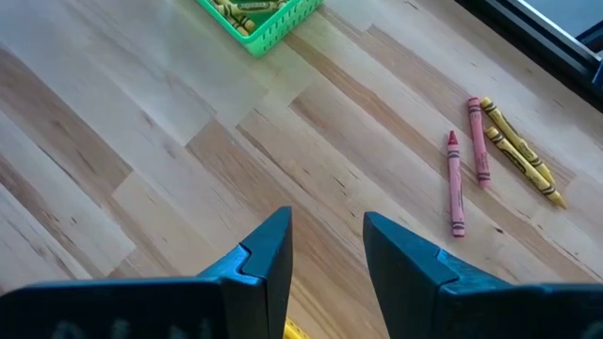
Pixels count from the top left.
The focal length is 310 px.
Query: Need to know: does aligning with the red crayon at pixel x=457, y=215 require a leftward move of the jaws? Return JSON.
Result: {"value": false}
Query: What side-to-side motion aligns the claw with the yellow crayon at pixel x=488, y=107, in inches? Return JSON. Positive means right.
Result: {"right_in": 5.9}
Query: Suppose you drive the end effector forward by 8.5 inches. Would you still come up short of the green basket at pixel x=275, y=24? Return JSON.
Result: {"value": false}
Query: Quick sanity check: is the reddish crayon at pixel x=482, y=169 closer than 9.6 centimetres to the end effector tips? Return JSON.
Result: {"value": false}
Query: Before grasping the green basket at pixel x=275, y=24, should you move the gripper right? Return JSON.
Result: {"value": false}
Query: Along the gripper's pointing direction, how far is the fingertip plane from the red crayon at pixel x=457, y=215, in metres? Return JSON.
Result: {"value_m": 0.132}
